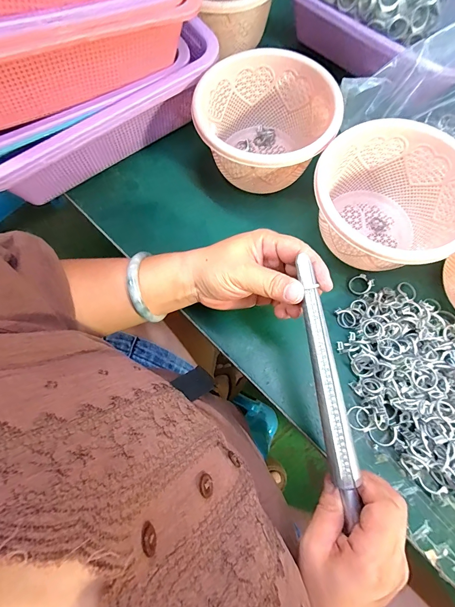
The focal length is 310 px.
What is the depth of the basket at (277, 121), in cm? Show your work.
Edge pixels: (191, 116), (343, 116)
True size ≈ 17.3 cm
Size in pixels = 343 - 191 = 152 px
Distance from the camera = focal length * true size / size in pixels = 310 * 17.3 / 152 = 35.3 cm
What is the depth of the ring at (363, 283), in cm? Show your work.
Edge pixels: (347, 285), (375, 284)
True size ≈ 3.0 cm
Size in pixels = sqrt((375 - 347)^2 + (285 - 284)^2) = 28 px
Distance from the camera = focal length * true size / size in pixels = 310 * 3.0 / 28 = 33.2 cm
